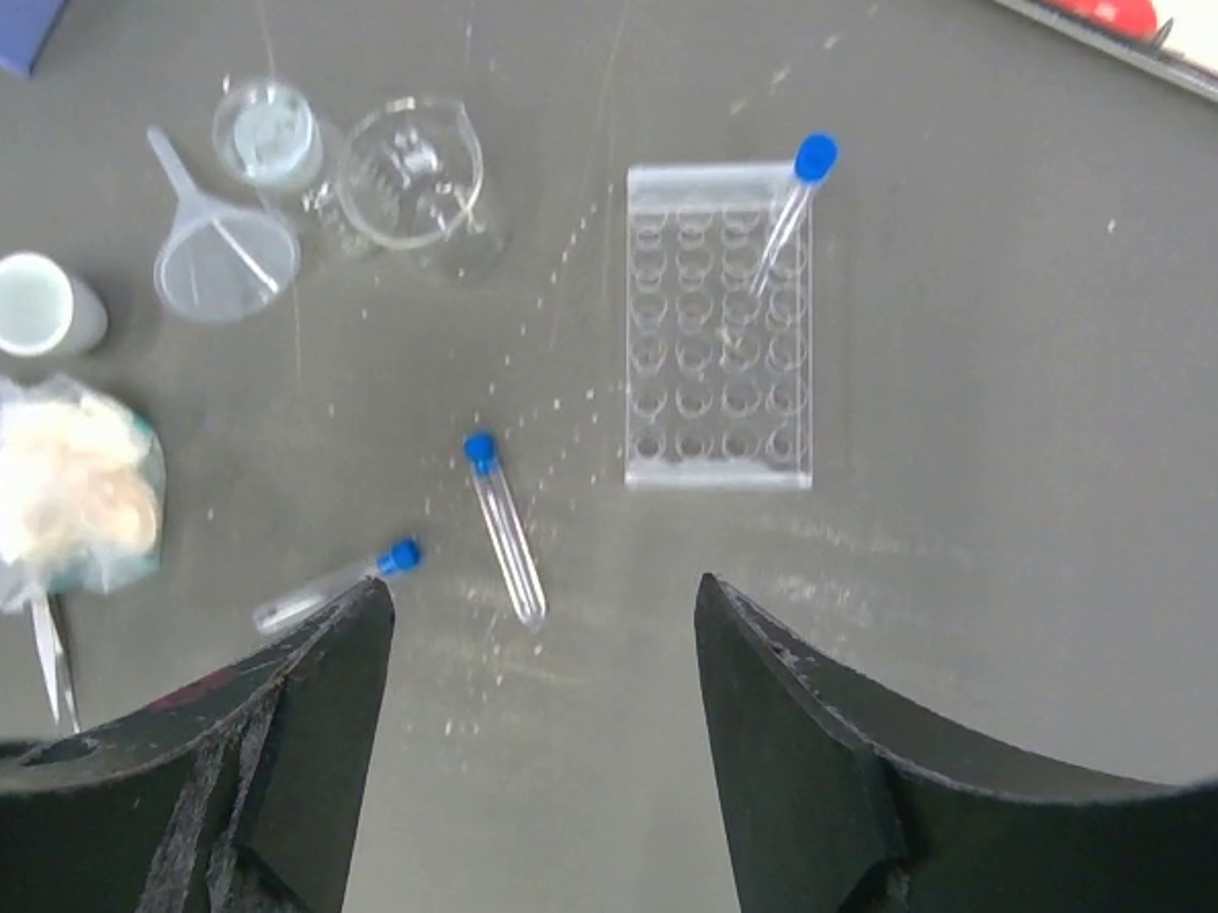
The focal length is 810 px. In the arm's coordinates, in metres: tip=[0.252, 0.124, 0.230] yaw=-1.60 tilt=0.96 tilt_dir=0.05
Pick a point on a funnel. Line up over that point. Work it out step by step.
Funnel: at (228, 254)
Where the gripper would land: (606, 569)
Offset right in the image: about -0.165 m
Offset up in the image: about 0.138 m
Image right, in the arm's axes = (cos(yaw), sin(yaw)) = (cos(-1.60), sin(-1.60)) = (-0.029, -1.000)
Image up, in the arm's axes = (-sin(yaw), cos(yaw)) = (1.000, -0.029)
Move = offset right * image right + offset up * image up = -0.165 * (-0.029, -1.000) + 0.138 * (1.000, -0.029) = (0.143, 0.161) m
New position = tip + move = (0.252, 0.124) + (0.143, 0.161) = (0.395, 0.285) m
Distance to move = sqrt(0.143^2 + 0.161^2) = 0.215 m
Lined up before the move (within 0.02 m)? 0.215 >= 0.02, so no
